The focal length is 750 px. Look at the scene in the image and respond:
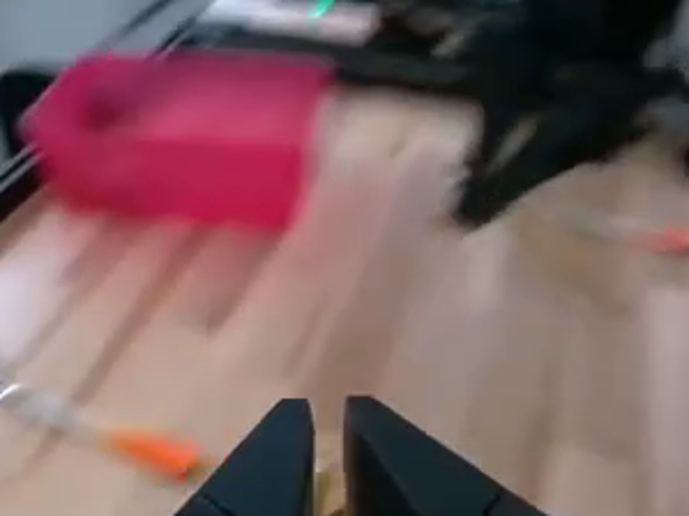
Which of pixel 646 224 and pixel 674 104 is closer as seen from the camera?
pixel 674 104

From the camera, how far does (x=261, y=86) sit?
567 millimetres

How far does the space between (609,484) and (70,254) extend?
0.335 m

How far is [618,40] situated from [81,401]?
0.962 feet

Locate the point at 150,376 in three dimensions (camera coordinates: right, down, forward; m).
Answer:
(-0.102, 0.062, 0.381)

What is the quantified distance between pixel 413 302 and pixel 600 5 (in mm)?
191

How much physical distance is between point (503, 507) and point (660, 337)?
1.290 feet

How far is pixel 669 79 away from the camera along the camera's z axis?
0.318 metres

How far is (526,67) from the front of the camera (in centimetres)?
31.3

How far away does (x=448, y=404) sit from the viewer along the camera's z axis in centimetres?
38.0

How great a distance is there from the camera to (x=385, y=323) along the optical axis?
0.427 meters

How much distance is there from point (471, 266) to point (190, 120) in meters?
0.248

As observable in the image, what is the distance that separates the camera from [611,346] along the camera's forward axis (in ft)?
1.387

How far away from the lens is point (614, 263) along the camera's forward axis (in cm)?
48.6

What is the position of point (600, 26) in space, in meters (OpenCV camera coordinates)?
(0.100, -0.092, 0.315)

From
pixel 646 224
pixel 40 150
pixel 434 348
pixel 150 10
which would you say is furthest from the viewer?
pixel 150 10

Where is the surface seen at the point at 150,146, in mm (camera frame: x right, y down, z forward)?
(-124, -71, 470)

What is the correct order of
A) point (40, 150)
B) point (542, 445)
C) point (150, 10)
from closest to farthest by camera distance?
1. point (542, 445)
2. point (40, 150)
3. point (150, 10)

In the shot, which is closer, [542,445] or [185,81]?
[542,445]

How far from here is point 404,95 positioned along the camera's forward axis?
2.203ft

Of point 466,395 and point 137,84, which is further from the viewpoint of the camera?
point 137,84

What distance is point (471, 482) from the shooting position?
0.077m

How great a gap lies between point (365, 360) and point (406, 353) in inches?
0.93
